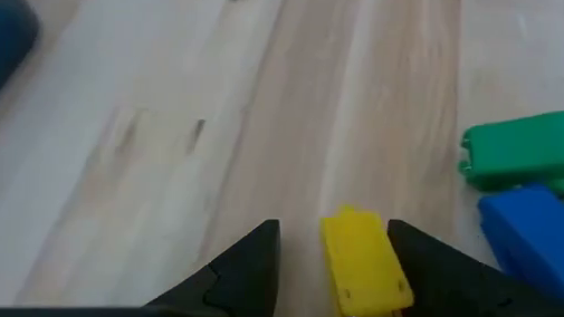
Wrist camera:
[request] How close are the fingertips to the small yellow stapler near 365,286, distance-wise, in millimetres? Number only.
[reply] 27
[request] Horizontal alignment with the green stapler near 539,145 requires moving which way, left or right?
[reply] right
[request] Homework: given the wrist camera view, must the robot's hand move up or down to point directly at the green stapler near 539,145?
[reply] up
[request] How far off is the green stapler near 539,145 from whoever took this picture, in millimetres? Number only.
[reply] 103
